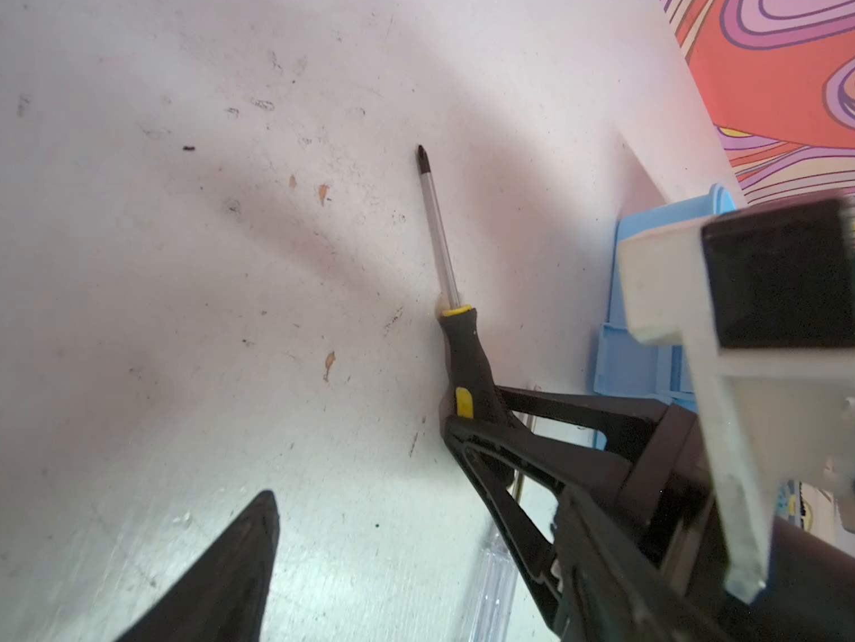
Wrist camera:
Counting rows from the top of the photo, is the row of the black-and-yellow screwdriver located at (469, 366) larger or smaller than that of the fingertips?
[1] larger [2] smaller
2
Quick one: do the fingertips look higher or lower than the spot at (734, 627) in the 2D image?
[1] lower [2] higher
2
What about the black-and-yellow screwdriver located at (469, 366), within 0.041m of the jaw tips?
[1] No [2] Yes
1
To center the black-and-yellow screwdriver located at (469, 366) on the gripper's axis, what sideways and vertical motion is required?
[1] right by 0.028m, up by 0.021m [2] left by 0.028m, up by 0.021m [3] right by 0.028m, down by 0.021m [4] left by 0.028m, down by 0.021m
3
